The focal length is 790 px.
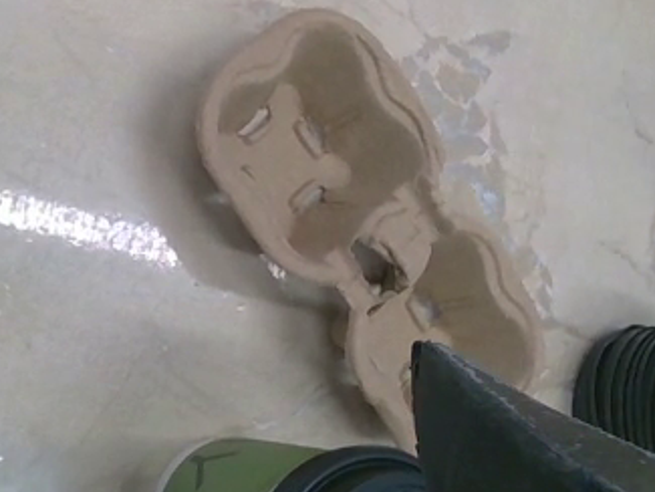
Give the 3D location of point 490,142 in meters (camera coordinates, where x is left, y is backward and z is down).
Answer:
(-0.089, -0.447, -0.057)

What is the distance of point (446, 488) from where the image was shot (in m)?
0.130

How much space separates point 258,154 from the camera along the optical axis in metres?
0.362

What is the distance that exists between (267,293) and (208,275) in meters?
0.031

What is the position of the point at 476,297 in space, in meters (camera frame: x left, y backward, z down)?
(-0.070, -0.390, 0.024)

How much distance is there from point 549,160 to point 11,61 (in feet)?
1.007

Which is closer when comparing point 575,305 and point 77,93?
point 77,93

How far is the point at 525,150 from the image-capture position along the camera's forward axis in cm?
46.1

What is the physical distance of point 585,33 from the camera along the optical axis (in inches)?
19.56

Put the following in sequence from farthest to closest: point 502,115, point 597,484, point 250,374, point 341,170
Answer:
point 502,115 → point 341,170 → point 250,374 → point 597,484

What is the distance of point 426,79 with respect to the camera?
423 millimetres

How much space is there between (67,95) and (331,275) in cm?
13.2

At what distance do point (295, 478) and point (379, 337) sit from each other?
6.23 inches

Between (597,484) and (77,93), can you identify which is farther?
(77,93)

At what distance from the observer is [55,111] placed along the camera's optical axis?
310mm

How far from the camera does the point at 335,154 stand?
38.2 centimetres

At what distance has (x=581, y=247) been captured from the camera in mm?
482

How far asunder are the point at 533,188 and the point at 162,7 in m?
0.236

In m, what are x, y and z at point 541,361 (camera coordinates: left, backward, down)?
(-0.102, -0.396, 0.056)

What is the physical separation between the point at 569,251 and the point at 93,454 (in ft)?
0.974

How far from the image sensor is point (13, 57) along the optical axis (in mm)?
302

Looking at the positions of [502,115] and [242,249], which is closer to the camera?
[242,249]

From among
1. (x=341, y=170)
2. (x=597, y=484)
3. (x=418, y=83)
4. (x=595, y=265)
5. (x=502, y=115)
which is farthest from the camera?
(x=595, y=265)
